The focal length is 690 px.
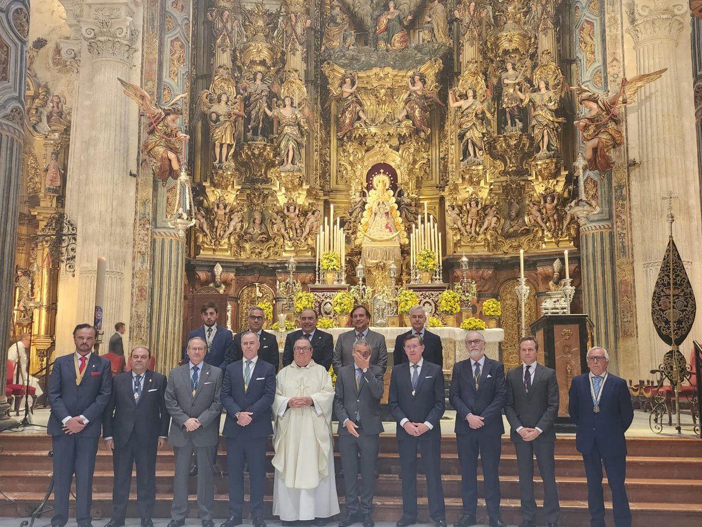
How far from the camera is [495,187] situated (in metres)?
15.9

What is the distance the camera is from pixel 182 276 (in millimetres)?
14008

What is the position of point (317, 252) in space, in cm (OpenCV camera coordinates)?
(-72, -24, 1486)

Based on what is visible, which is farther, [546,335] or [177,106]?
[177,106]

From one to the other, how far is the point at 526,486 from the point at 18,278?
1312 cm

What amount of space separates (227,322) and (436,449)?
8503 mm

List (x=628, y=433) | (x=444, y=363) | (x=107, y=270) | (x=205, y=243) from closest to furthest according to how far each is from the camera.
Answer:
(x=628, y=433) < (x=444, y=363) < (x=107, y=270) < (x=205, y=243)

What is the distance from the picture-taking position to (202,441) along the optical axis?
6.23 m

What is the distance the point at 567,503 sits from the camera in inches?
255

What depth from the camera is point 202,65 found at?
1653 cm

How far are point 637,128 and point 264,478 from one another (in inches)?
382

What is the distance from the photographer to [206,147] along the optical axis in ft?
52.9

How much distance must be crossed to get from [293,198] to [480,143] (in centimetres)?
444

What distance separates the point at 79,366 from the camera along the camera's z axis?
623cm

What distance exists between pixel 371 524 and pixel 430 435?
931 millimetres

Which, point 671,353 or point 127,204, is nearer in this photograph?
point 671,353

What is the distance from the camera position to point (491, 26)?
16.6 meters

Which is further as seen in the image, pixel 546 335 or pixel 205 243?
pixel 205 243

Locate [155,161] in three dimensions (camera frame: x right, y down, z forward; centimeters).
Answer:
(-378, -197, 1346)

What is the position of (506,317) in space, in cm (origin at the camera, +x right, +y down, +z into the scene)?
(346, 119, 1545)

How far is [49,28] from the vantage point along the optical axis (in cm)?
1598

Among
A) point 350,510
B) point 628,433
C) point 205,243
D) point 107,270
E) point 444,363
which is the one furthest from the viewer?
point 205,243

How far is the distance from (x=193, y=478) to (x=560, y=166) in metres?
10.8
